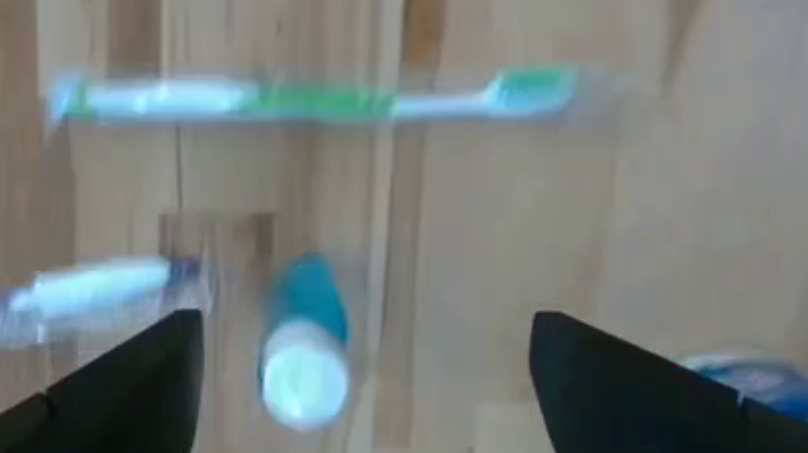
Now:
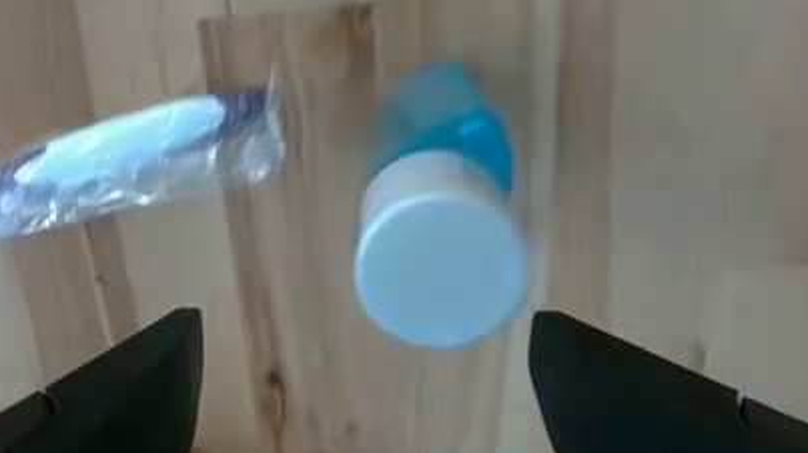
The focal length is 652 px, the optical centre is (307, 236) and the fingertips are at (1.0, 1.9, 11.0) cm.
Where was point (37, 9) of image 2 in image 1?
[48, 191]
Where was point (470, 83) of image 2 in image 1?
[331, 268]
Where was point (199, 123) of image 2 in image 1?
[151, 279]
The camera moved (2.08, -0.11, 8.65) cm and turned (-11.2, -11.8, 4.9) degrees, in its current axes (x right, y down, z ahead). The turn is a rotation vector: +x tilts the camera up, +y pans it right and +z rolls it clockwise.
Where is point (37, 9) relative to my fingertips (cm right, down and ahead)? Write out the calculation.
Match in image 1: (48, 191)
Lens distortion: small
Corrected for the turn = (48, 191) rotated by (11.2, 11.8, -4.9) degrees = (181, 82)
Parallax in x = 181 − 37 = 144 px
Pixels from centre = 181 − 307 = -126 px
Depth = (focal length × move right − pixels from centre × move ahead) / parallax = (652 × 2.08 − (-126) × 8.65) / 144 = (1356.16 − (-1089.9)) / 144 = 2446.06 / 144 = 17.0 cm
Right of the camera = (x − centre x) × depth / focal length = (37 − 307) × 17.0 / 652 = -7.0 cm
Down from the camera = (y − centre y) × depth / focal length = (9 − 236) × 17.0 / 652 = -5.9 cm
Offset = (right, down, depth) − fingertips = (-7.0, -5.9, 17.0) − (1.0, 1.9, 11.0) = (-8.0, -7.8, 6.0) cm
Between the fingers? no
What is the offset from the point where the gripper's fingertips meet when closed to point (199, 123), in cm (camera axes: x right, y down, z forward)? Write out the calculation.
Match in image 1: (151, 279)
Lens distortion: small
Corrected for the turn = (151, 279) rotated by (11.2, 11.8, -4.9) degrees = (287, 159)
Parallax in x = 287 − 199 = 88 px
Pixels from centre = 287 − 307 = -20 px
Depth = (focal length × move right − pixels from centre × move ahead) / parallax = (652 × 2.08 − (-20) × 8.65) / 88 = (1356.16 − (-173)) / 88 = 1529.16 / 88 = 17.4 cm
Right of the camera = (x − centre x) × depth / focal length = (199 − 307) × 17.4 / 652 = -2.9 cm
Down from the camera = (y − centre y) × depth / focal length = (123 − 236) × 17.4 / 652 = -3.0 cm
Offset = (right, down, depth) − fingertips = (-2.9, -3.0, 17.4) − (1.0, 1.9, 11.0) = (-3.9, -4.9, 6.4) cm
Between the fingers? no
